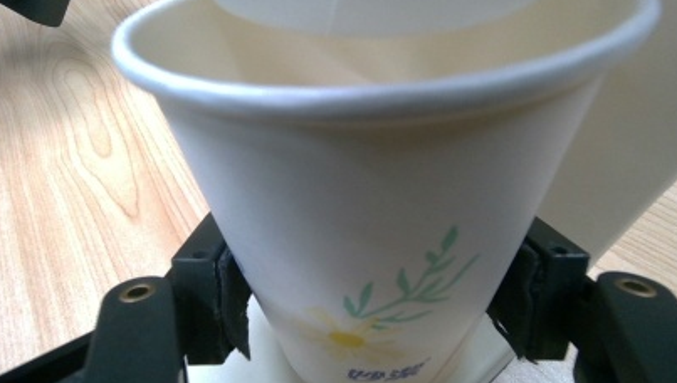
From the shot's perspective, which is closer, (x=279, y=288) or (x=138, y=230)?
(x=279, y=288)

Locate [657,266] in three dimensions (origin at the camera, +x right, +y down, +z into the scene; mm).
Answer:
(113, 26, 131)

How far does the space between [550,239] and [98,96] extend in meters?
0.242

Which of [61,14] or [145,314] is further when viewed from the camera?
[61,14]

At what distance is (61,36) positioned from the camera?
270 mm

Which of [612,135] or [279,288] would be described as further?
[612,135]

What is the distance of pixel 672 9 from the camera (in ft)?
0.215

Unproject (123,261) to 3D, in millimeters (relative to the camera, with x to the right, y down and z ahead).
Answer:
(-82, 27, 138)

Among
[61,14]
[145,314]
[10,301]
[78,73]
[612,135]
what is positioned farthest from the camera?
[78,73]

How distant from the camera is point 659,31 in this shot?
0.225 feet

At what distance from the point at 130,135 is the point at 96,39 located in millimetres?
132

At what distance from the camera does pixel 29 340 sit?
0.391ft

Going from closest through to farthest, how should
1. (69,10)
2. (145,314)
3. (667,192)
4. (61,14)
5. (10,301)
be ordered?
1. (145,314)
2. (10,301)
3. (667,192)
4. (61,14)
5. (69,10)

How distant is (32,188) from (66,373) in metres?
0.147

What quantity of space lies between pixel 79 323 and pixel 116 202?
0.178 feet

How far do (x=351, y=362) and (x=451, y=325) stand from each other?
20 mm

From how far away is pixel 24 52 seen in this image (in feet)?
0.830

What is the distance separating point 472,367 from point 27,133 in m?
0.238

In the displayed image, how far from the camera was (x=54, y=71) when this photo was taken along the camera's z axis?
0.236 m

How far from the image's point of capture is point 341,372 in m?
0.073

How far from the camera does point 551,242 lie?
73 mm

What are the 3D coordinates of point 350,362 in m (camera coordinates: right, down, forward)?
(0.002, 0.032, 0.069)

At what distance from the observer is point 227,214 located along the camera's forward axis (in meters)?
0.054
